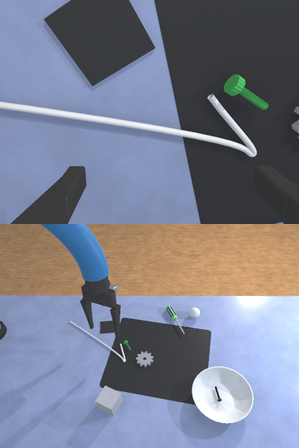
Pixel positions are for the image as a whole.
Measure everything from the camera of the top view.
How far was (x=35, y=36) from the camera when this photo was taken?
147 mm

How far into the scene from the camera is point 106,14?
0.14 metres

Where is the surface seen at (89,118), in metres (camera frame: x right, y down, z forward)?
(-0.044, 0.005, 0.168)

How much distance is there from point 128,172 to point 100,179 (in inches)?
0.97

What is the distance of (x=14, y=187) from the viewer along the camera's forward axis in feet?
0.64

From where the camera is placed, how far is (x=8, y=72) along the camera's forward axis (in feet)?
0.51

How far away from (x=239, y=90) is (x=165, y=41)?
0.198ft

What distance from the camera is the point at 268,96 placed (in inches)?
7.03

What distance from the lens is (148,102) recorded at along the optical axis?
173 mm

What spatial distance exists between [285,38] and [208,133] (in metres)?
0.09

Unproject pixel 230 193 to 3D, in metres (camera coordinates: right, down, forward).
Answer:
(0.075, 0.076, 0.218)

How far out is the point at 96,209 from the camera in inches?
8.37

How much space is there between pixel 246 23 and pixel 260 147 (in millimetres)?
103

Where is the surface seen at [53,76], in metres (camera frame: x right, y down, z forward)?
(-0.067, -0.025, 0.158)

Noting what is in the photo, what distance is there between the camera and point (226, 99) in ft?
0.58

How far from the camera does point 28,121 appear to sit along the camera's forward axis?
0.17 meters

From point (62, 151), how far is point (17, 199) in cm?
6.8
